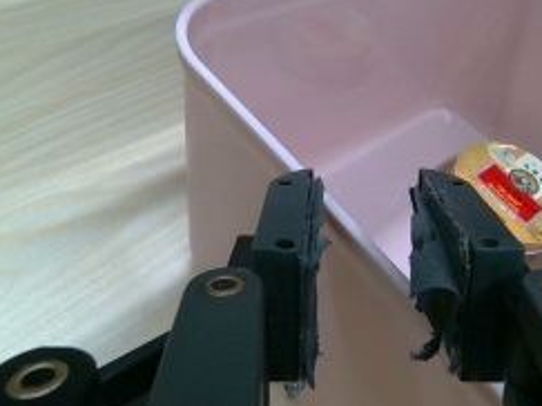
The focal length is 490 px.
The distance between the lens and the point at 155,74 is 30.7 centimeters.
The z-distance from the camera to the point at 119,215 is 24.7 centimeters.
Comparing how far the point at 114,311 and the point at 204,302 are from the camera, the nearer is the point at 204,302.
The camera's distance to the point at 230,195 comes out to 17.3 centimeters.
The distance from the camera to the point at 224,61 is 19.4 centimeters.
The camera's distance to the point at 496,105 comes out to 29.8 centimeters.
